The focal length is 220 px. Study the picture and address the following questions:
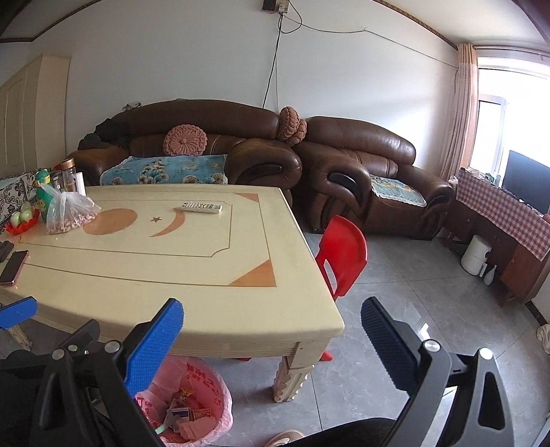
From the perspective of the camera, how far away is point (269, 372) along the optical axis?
0.68 metres

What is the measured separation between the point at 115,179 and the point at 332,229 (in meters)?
1.42

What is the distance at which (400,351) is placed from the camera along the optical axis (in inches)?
2.90

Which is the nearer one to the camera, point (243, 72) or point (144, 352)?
point (144, 352)

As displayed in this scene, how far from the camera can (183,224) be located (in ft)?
2.10

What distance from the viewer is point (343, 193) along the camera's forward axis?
60.26 inches

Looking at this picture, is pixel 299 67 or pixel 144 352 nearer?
pixel 144 352

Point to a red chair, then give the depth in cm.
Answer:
(343, 255), 69.9 cm

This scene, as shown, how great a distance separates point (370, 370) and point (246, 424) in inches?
20.80

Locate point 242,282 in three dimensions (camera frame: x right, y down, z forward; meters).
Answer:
(-0.068, 0.123, 0.452)

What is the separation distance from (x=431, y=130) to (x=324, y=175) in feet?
6.89

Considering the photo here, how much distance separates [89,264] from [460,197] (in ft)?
8.64

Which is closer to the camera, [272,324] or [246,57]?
[272,324]

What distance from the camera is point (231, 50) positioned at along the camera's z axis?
1684mm

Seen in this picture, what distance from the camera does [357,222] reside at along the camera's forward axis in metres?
1.67

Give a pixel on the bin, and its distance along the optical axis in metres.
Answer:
[224,392], 0.379 metres

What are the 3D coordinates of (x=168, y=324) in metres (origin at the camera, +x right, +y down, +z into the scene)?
(-0.055, 0.052, 0.098)

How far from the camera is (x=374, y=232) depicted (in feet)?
5.70

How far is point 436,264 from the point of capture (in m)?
1.49
